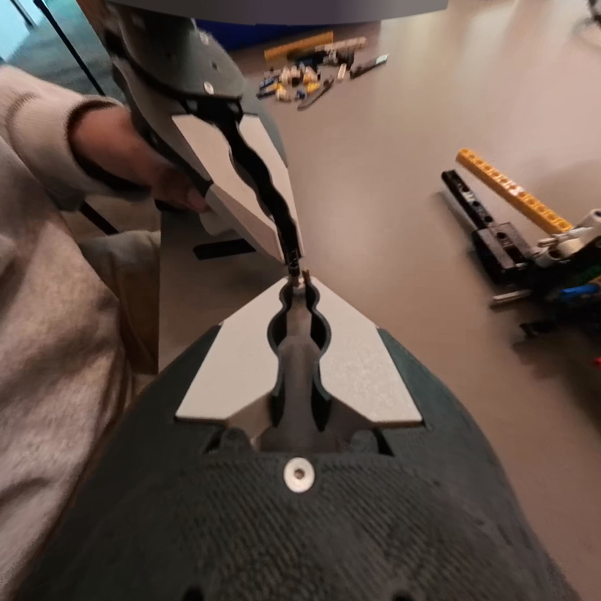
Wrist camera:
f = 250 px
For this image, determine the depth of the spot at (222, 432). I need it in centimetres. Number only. 6.2
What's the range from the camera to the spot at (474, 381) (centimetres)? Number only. 14.8
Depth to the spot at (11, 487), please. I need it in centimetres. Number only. 13.5
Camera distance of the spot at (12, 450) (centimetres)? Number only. 14.4
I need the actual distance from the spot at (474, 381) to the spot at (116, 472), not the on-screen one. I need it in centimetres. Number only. 17.0
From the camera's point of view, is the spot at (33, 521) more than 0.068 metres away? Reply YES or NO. YES
